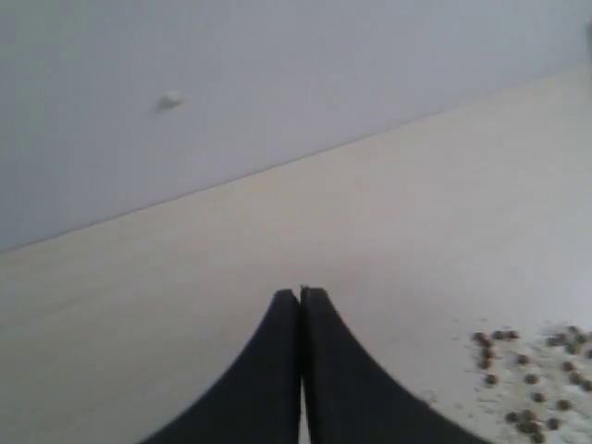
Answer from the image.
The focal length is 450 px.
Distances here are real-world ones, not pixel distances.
The point at (277, 16) lies at a distance from the point at (557, 254) of about 37.9 cm.
The camera sees the point at (112, 361) at a depth of 38.6 cm.
Between the point at (557, 254) and the point at (474, 329), the one closer to the camera is the point at (474, 329).
Measured from the camera, the farther of the point at (108, 179) and the point at (45, 115) is the point at (108, 179).
In this image, the depth of the point at (277, 16) is roughly 45.8 cm.
